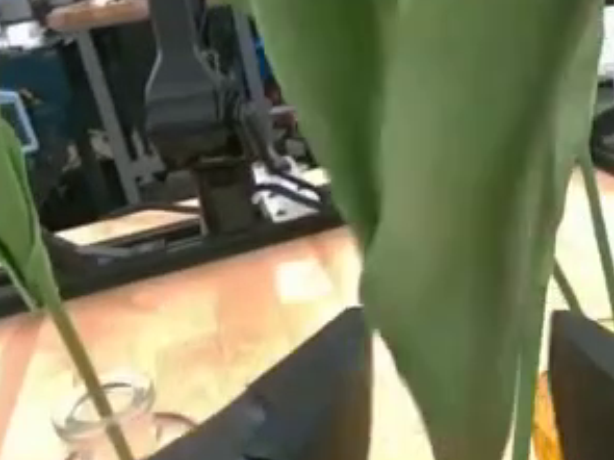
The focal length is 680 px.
### Estimate the camera's range to the green leaf at pixel 458,254. Measure in inches.
Roughly 3.6 inches.

### Estimate the camera's range to pixel 188,157. Measure in inches.
Roughly 23.8 inches.

### Estimate the camera's range to pixel 38,130. Measure in inches.
Roughly 98.8 inches.

### Estimate the camera's range to pixel 458,273. Measure in inches.
Roughly 3.6 inches.

### Estimate the camera's range to pixel 535,28. Measure in inches.
Roughly 3.0 inches.

### Estimate the camera's range to pixel 244,444. Measure in inches.
Roughly 2.5 inches.

### Tell me the distance from the viewpoint to pixel 200,173. Measure in inches.
Maybe 24.5 inches.

